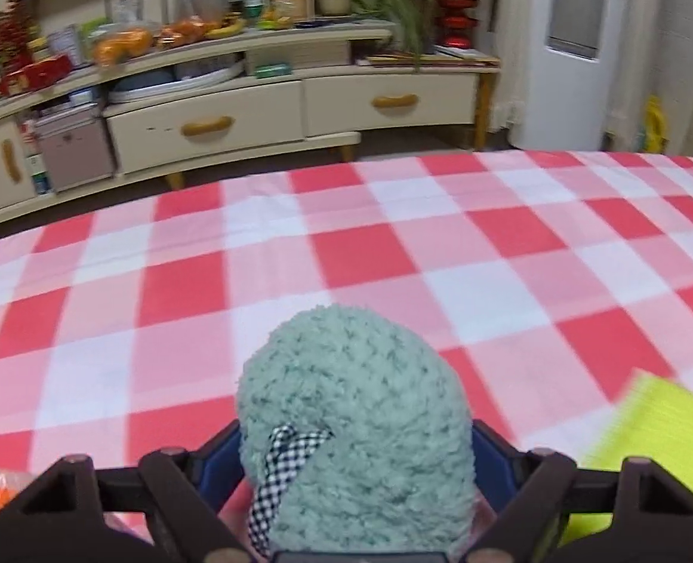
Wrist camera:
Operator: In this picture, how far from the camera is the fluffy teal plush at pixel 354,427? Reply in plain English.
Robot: The distance between the camera and the fluffy teal plush at pixel 354,427 comes out to 0.103 m.
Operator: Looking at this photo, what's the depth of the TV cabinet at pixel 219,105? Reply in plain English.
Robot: The TV cabinet at pixel 219,105 lies at roughly 1.012 m from the camera.
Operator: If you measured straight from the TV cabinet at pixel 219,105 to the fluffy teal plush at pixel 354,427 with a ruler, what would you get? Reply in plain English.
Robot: The estimated distance from the fluffy teal plush at pixel 354,427 to the TV cabinet at pixel 219,105 is 1.072 m.
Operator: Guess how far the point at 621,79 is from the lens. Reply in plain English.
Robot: Measured from the camera, the point at 621,79 is 1.020 m away.
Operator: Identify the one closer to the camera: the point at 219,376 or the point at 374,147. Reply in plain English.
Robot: In the depth comparison of the point at 219,376 and the point at 374,147, the closer one is the point at 219,376.
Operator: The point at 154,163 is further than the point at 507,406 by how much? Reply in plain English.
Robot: The camera's distance to the point at 154,163 is greater than its distance to the point at 507,406 by 0.886 m.
